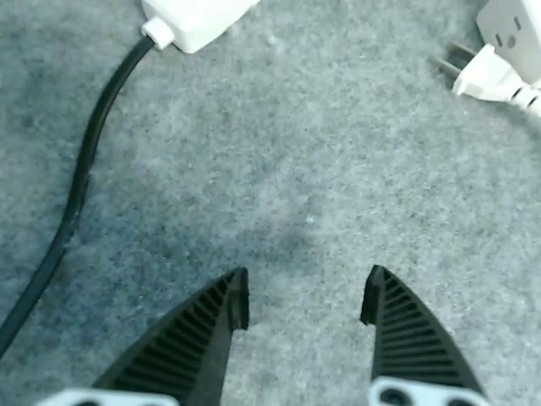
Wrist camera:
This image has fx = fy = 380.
The point at x=343, y=33 sits 7.2 inches from the camera.
The camera is separated from the point at x=248, y=229 by 6.2 inches.
The point at x=131, y=390 and the point at x=359, y=390 differ in depth, and the closer of them is the point at x=131, y=390.
The distance from the camera to the point at x=516, y=293 is 6.5 inches.
The distance between the camera and the point at x=280, y=251 comes out to 6.2 inches.
The point at x=19, y=314 lies at roughly 5.2 inches from the camera.
